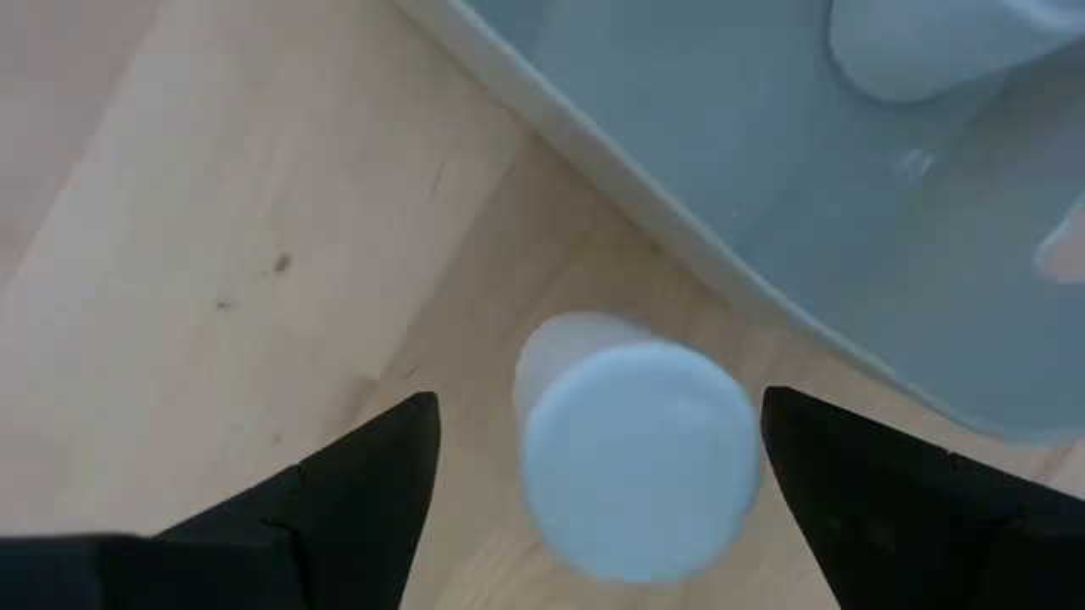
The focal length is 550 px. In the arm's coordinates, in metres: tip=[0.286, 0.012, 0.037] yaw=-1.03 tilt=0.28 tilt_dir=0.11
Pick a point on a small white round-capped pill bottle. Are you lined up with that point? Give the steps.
Small white round-capped pill bottle: at (636, 449)
Going straight down, the gripper lands at: (597, 406)
Offset right in the picture ≈ -0.001 m
Offset up in the picture ≈ 0.003 m
Picture right, in the arm's axes = (cos(yaw), sin(yaw)) = (cos(-1.03), sin(-1.03)) = (0.515, -0.857)
Picture up, in the arm's axes = (-sin(yaw), cos(yaw)) = (0.857, 0.515)
Move = offset right × picture right + offset up × picture up = -0.001 × (0.515, -0.857) + 0.003 × (0.857, 0.515) = (0.002, 0.002) m
Target = tip + move = (0.286, 0.012) + (0.002, 0.002) = (0.288, 0.014) m
Distance to move = √(0.002² + 0.002²) = 0.003 m
Lined up (within 0.02 m)? 0.003 < 0.02, so yes
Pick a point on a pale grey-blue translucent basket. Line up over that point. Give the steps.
Pale grey-blue translucent basket: at (680, 202)
Going straight down, the gripper lands at: (597, 406)
Offset right in the picture ≈ 0.030 m
Offset up in the picture ≈ 0.045 m
Picture right, in the arm's axes = (cos(yaw), sin(yaw)) = (cos(-1.03), sin(-1.03)) = (0.515, -0.857)
Picture up, in the arm's axes = (-sin(yaw), cos(yaw)) = (0.857, 0.515)
Move = offset right × picture right + offset up × picture up = 0.030 × (0.515, -0.857) + 0.045 × (0.857, 0.515) = (0.054, -0.003) m
Target = tip + move = (0.286, 0.012) + (0.054, -0.003) = (0.340, 0.009) m
Distance to move = √(0.054² + (-0.003)²) = 0.054 m
Already lined up (within 0.02 m)? 0.054 ≥ 0.02, so no
